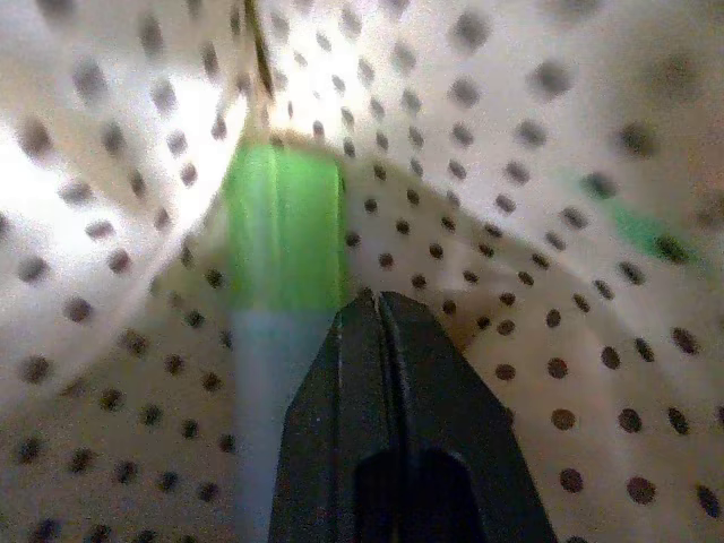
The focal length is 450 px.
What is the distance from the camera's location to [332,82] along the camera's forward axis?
0.107 m

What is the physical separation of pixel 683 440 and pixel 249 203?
9.9cm

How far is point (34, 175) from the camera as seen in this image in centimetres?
7.5

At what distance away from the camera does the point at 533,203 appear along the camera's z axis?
0.297 feet

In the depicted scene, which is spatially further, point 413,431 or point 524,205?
point 524,205

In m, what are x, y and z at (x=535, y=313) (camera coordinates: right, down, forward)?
(0.042, 0.009, 0.104)

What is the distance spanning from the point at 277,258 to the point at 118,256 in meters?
0.033

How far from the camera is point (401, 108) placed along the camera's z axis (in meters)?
0.101

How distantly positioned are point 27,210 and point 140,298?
0.096 ft

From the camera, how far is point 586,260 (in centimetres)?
9.1

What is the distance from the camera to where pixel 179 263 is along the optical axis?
102 millimetres

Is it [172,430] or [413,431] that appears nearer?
[413,431]

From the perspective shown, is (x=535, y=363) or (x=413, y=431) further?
(x=535, y=363)

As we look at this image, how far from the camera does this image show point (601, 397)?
3.48 inches

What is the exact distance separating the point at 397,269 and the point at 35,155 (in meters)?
0.077

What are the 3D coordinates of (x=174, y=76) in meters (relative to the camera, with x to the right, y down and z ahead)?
(-0.037, -0.040, 0.091)

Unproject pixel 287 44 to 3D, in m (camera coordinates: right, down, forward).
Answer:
(-0.016, -0.054, 0.105)

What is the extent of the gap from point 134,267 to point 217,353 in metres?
0.026

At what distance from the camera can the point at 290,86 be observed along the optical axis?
112 mm

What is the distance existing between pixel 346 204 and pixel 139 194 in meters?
0.048

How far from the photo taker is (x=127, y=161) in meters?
0.088
